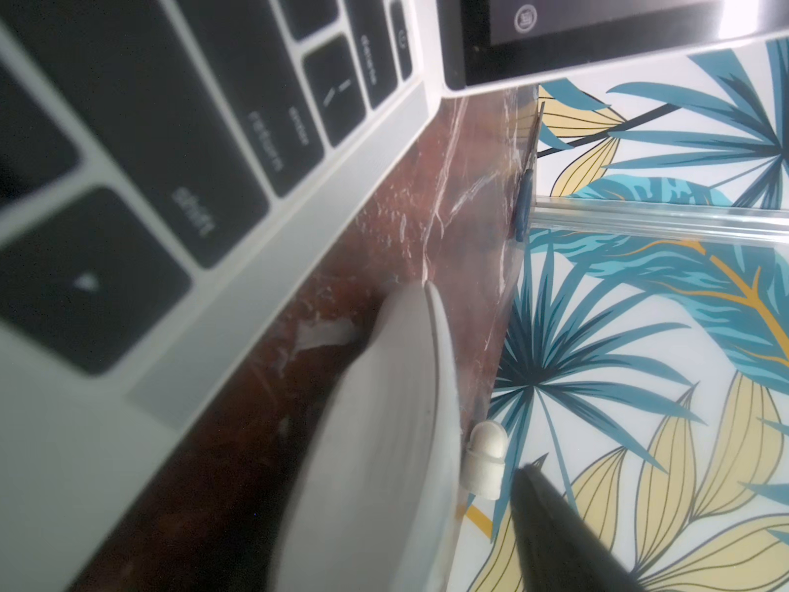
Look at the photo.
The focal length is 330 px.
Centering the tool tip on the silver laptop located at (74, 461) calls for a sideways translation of 4.2 cm left.
